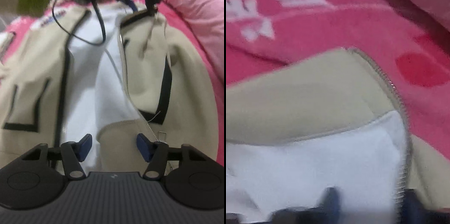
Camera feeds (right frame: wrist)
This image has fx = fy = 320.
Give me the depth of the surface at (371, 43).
8.2in
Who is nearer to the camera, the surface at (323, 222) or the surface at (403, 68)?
the surface at (323, 222)
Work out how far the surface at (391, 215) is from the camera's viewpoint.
5.5in
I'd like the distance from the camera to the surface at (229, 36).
8.2in
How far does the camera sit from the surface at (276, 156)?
6.0in
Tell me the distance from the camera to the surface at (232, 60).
8.1in
